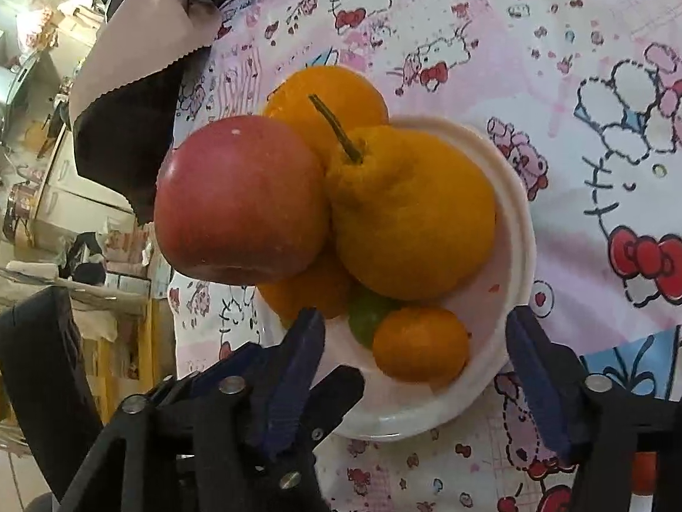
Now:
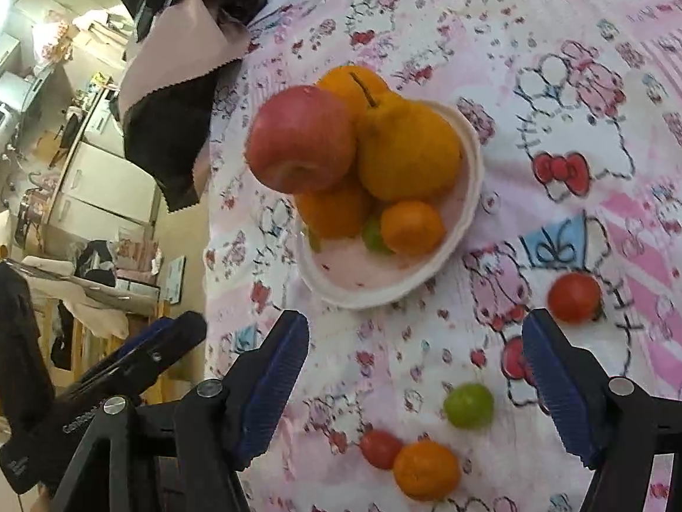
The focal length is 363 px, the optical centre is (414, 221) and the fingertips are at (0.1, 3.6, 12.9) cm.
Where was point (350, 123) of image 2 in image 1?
[314, 181]
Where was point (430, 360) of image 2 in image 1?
[445, 502]
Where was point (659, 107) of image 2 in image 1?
out of view
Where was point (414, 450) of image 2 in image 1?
out of view
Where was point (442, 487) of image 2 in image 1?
out of view
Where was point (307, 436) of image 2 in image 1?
out of view
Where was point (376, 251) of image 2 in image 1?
[368, 347]
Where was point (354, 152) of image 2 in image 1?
[326, 226]
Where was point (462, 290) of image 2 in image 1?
[491, 421]
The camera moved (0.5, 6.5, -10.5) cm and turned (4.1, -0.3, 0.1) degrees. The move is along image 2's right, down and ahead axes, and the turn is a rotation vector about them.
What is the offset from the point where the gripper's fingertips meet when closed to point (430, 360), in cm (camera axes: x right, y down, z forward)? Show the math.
Same point in image 1: (445, 502)
Lens distortion: too large to triangulate
Depth ≈ 25.2 cm
Right of the camera ≈ 1.2 cm
Down from the camera ≈ 10.2 cm
Offset = (right, down, depth) - fingertips = (1.2, 10.2, 25.2) - (0.1, 3.6, 12.9) = (1.1, 6.6, 12.3) cm
If I closed now, would that point be between the fingertips? no
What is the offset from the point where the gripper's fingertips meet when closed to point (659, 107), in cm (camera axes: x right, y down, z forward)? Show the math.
Same point in image 1: out of view, so can't triangulate
Depth ≈ 20.7 cm
Right of the camera ≈ 17.6 cm
Down from the camera ≈ -8.1 cm
Offset = (right, down, depth) - fingertips = (17.6, -8.1, 20.7) - (0.1, 3.6, 12.9) = (17.5, -11.7, 7.8) cm
If I closed now, would that point be between the fingertips? no
